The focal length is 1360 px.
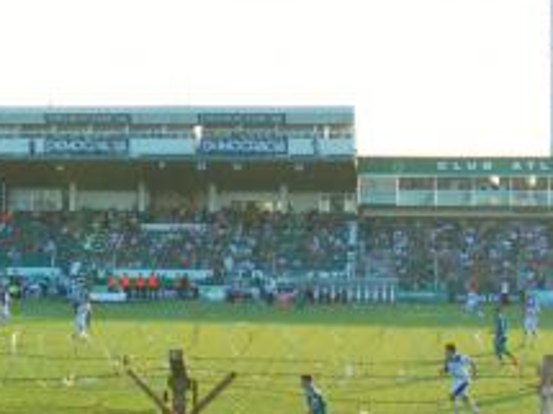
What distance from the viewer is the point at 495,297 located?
70.4m

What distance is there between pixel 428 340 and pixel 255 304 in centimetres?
2167

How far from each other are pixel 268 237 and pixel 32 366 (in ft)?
151

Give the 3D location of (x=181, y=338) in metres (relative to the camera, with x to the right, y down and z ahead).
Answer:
(-2.87, 3.96, 40.84)

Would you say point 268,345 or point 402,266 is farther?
point 402,266

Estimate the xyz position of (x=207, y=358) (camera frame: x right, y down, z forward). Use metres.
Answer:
(-1.76, 3.84, 34.28)

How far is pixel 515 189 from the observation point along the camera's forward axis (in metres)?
79.0

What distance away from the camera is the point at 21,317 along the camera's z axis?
50544mm

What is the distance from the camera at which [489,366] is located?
34813 millimetres

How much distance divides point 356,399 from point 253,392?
2.32 metres

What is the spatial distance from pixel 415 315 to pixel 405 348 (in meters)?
16.6

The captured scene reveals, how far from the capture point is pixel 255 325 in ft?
157

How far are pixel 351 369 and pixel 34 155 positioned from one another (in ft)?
147

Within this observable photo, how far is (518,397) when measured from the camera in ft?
93.8

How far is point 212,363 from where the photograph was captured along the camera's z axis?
109 feet

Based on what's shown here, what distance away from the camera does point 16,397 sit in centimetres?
2587

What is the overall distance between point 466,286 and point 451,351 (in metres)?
47.3

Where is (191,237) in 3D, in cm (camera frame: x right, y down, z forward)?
(-487, 178, 7793)

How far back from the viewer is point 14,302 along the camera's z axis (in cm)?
6137
